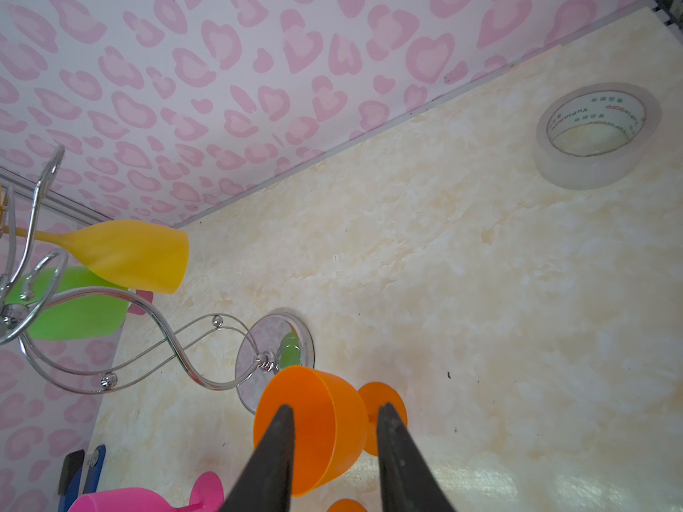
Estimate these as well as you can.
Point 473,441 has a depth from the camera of 30 centimetres.
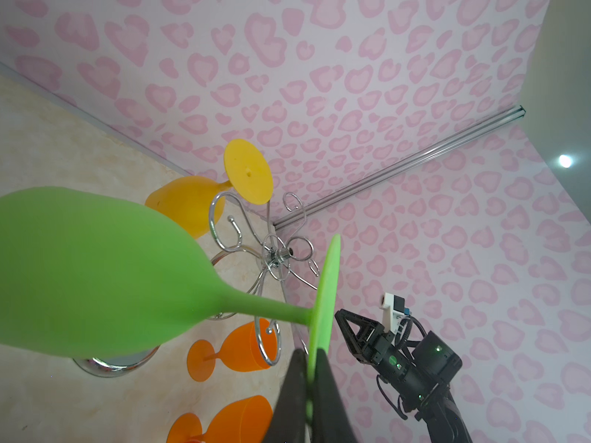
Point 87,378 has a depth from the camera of 37 centimetres.
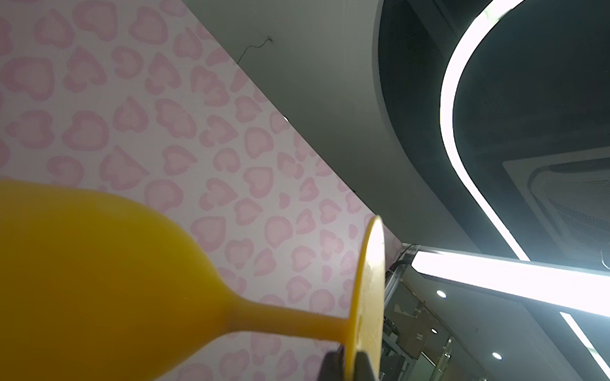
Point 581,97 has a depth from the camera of 164 centimetres.
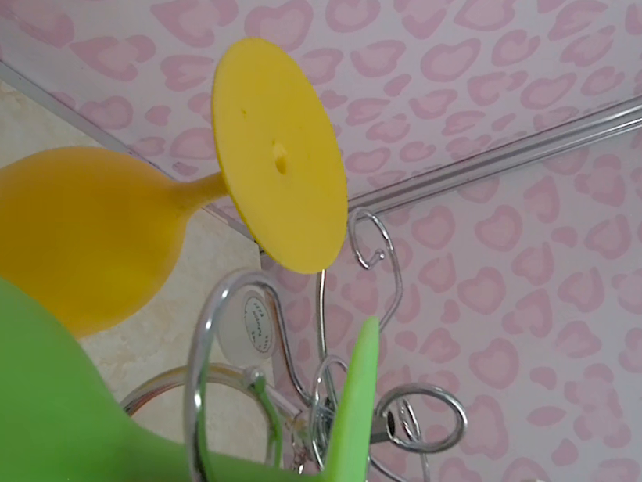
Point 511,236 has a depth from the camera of 85 centimetres.
